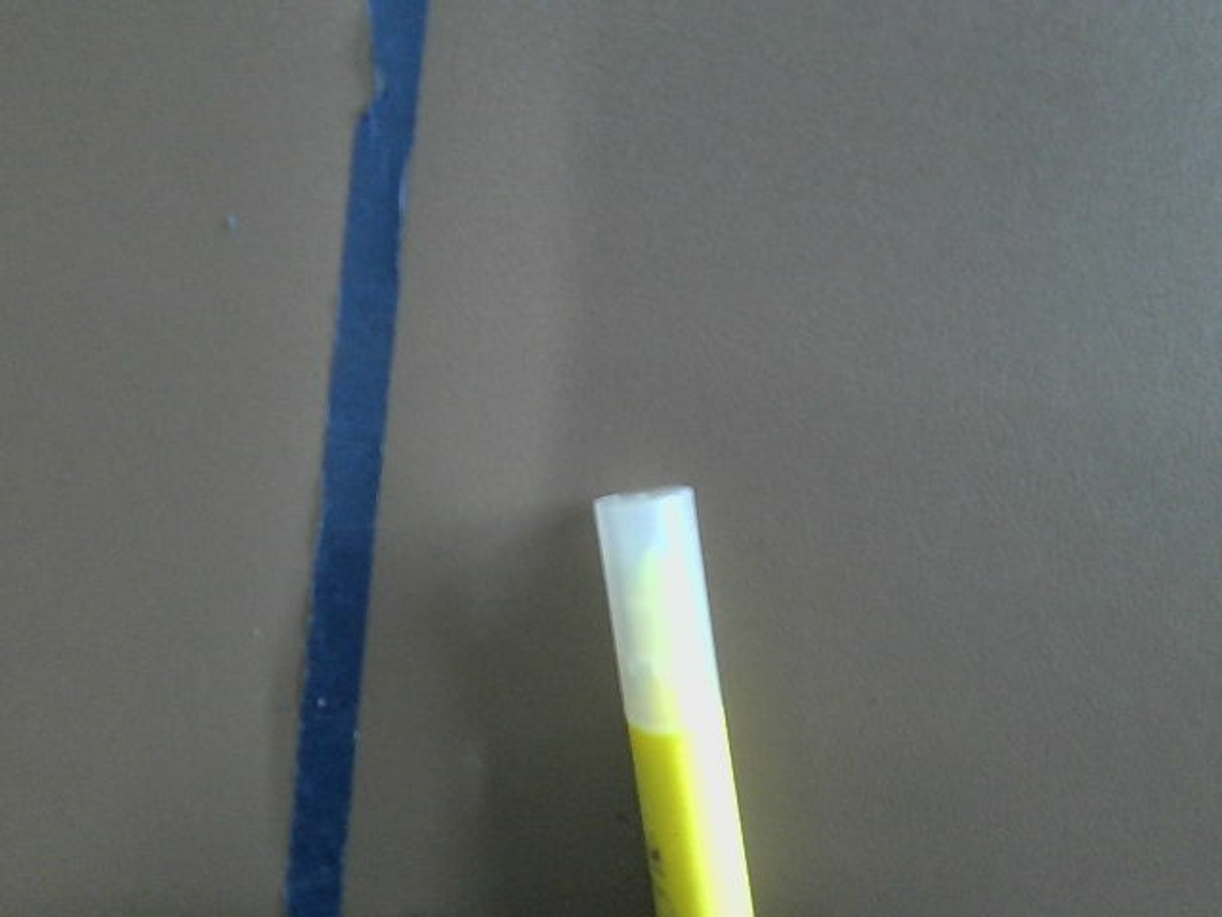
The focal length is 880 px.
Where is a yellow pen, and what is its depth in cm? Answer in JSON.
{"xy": [646, 530], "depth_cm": 13.6}
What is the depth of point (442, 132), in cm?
14.3
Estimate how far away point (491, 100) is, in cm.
14.2
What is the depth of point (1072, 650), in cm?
14.4
